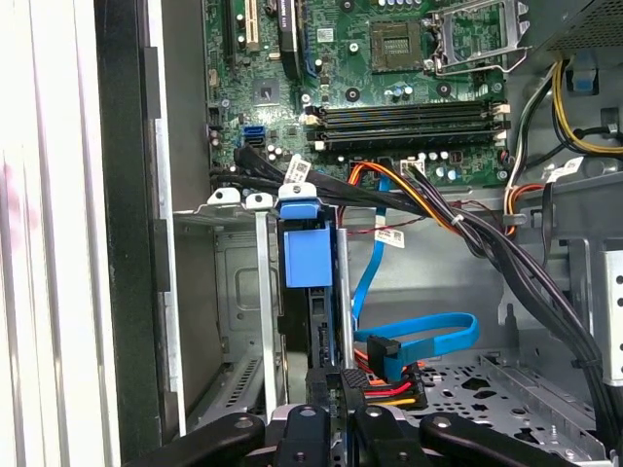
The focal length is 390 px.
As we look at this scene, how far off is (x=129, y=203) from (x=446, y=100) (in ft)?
0.869

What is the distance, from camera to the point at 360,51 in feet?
1.053

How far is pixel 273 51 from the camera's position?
322 mm

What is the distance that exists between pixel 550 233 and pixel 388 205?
4.19 inches

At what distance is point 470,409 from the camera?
9.78 inches

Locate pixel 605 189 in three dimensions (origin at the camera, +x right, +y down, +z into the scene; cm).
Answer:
(16.5, -2.8, 21.2)

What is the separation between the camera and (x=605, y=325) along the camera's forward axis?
174 millimetres

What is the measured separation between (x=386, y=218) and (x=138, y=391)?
191mm

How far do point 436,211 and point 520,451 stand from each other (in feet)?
0.626

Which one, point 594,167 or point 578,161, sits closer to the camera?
point 578,161

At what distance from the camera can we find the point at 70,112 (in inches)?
13.66

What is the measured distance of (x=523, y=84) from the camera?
0.327m

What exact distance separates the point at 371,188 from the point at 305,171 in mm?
85

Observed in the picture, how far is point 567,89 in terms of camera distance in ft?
1.071

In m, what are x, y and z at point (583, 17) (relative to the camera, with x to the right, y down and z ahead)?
(0.175, -0.141, 0.244)

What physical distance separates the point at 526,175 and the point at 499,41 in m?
0.113

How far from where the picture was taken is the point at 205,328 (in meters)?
0.281

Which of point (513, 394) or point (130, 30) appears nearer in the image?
point (130, 30)

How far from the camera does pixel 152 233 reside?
0.551ft

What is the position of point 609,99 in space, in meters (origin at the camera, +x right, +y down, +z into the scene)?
(0.256, -0.119, 0.325)

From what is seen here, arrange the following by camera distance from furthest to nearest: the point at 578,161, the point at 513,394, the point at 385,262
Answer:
the point at 385,262, the point at 513,394, the point at 578,161

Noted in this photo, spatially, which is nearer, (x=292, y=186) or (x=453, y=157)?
(x=292, y=186)

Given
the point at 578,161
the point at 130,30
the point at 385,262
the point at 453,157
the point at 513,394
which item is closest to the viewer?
the point at 130,30
